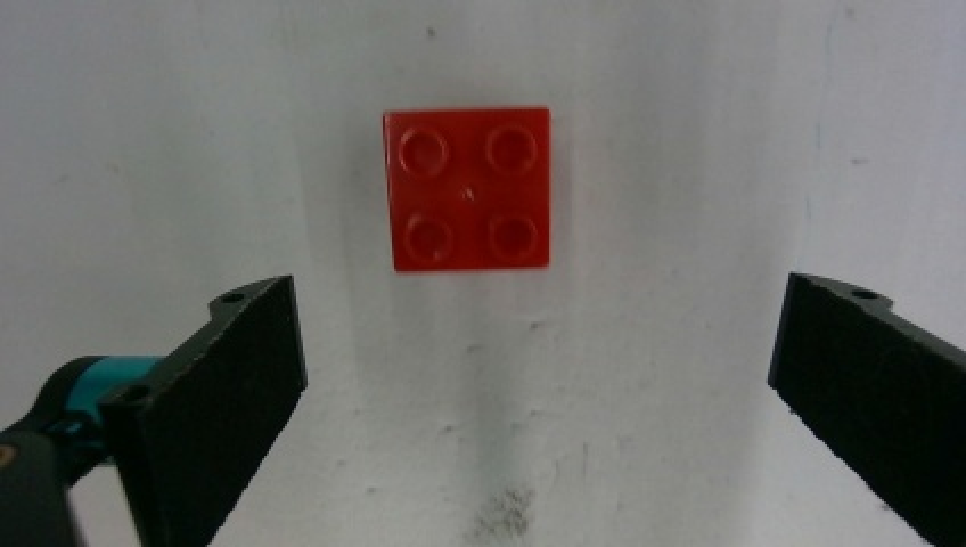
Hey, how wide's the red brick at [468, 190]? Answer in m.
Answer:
0.039 m.
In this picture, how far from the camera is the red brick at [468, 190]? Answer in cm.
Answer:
12.0 cm.
